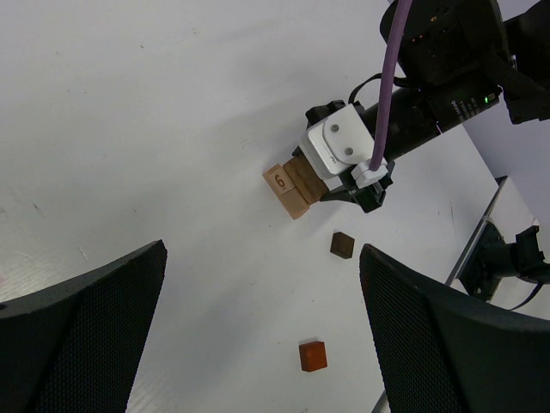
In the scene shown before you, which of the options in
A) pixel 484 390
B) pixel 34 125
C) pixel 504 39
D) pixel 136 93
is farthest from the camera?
pixel 136 93

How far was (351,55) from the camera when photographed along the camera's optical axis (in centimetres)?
62.1

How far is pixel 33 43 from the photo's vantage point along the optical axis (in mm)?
340

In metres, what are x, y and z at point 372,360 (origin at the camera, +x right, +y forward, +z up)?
(0.137, 0.464, -0.211)

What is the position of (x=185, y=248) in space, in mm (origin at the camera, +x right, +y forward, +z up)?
(-97, 369, -43)

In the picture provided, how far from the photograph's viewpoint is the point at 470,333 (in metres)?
0.06

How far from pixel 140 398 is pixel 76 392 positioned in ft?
0.89

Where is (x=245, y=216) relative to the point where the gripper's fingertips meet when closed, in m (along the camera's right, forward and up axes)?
(-0.029, 0.268, 0.008)

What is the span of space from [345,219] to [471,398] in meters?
0.44

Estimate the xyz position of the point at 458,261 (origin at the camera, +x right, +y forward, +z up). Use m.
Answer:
(0.350, 0.631, -0.099)

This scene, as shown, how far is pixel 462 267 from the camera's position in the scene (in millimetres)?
622

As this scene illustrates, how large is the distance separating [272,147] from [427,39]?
0.860ft

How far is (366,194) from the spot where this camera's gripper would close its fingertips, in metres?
0.18

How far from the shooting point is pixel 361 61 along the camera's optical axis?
0.63m

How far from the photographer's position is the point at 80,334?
8.5 centimetres

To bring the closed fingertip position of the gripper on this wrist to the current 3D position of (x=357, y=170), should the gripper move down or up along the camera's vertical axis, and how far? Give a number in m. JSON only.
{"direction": "up", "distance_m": 0.045}

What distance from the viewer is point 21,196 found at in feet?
0.99

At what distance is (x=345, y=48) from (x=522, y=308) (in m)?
0.66

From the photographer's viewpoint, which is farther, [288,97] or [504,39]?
[288,97]

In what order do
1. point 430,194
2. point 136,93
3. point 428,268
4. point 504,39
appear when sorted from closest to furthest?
1. point 504,39
2. point 136,93
3. point 428,268
4. point 430,194

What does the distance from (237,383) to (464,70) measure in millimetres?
362

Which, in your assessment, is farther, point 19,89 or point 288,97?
point 288,97

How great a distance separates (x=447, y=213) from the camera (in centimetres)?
65.2

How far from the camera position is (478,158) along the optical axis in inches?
30.66

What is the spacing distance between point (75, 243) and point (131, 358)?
0.24 m

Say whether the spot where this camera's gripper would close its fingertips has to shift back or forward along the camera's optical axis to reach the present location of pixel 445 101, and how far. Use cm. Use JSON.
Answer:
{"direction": "forward", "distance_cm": 12.7}

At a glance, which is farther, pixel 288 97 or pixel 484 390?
pixel 288 97
